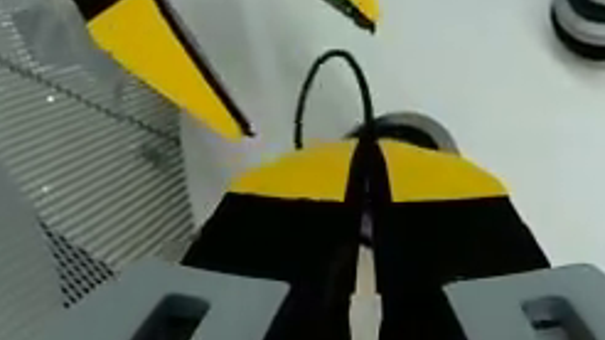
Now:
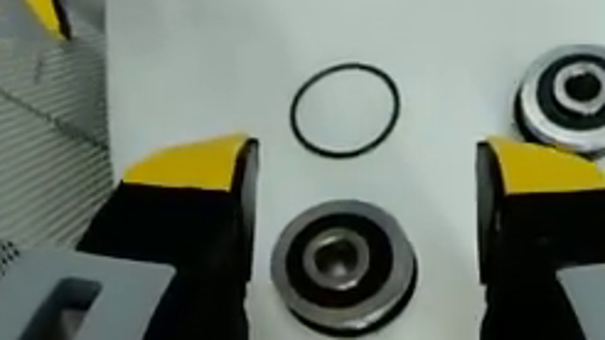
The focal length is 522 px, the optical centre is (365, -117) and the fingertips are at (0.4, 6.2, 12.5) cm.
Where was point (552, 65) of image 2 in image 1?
out of view
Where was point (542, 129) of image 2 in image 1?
[576, 26]
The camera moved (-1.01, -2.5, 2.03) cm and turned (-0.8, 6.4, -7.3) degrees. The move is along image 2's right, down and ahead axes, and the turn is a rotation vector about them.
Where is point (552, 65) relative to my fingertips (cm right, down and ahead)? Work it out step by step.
Match in image 1: out of view, so can't triangulate
Depth ≈ 16.2 cm
Right of the camera ≈ 6.4 cm
Down from the camera ≈ 6.2 cm
Offset = (right, down, depth) - fingertips = (6.4, 6.2, 16.2) - (0.4, 6.2, 12.5) = (6.0, 0.0, 3.7) cm
Between the fingers? no
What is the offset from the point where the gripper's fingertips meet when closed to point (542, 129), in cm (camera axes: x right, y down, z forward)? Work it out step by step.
Match in image 1: (576, 26)
Lens distortion: too large to triangulate
Depth ≈ 14.4 cm
Right of the camera ≈ 5.5 cm
Down from the camera ≈ 7.7 cm
Offset = (right, down, depth) - fingertips = (5.5, 7.7, 14.4) - (0.4, 6.2, 12.5) = (5.1, 1.5, 1.9) cm
Between the fingers? no
